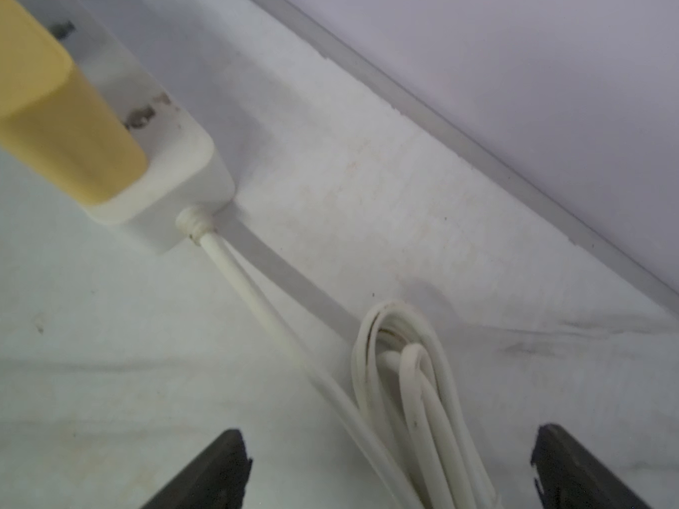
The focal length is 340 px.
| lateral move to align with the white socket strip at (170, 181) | left: 7.9cm |
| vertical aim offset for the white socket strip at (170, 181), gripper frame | up: 5.7cm |
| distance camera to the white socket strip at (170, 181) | 11.8cm |
